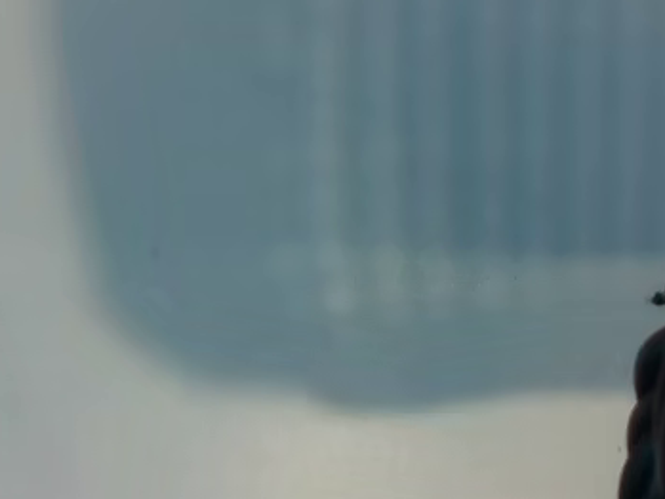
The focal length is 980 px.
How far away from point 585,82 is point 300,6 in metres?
0.07

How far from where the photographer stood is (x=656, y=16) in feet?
0.76

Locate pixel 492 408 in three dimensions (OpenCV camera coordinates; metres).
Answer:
(0.041, 0.040, 0.252)

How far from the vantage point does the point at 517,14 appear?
22.7 cm

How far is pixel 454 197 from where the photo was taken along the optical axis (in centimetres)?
23.8

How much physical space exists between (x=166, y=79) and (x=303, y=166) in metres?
0.04

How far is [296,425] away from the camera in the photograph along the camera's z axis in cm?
24.7

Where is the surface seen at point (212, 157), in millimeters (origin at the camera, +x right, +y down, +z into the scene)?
(-27, -21, 226)

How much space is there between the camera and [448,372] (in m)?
0.25

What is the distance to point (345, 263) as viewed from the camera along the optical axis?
0.24 metres

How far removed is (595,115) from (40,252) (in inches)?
5.22

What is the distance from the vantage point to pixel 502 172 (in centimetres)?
23.7

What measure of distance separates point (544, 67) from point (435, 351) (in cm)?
7.3

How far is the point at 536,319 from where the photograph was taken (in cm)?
24.8

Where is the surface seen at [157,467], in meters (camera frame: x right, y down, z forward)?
(-0.043, 0.054, 0.244)

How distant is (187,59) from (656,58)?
10.9 centimetres

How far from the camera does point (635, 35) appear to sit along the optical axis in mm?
231

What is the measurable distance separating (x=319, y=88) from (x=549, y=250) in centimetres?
6.9
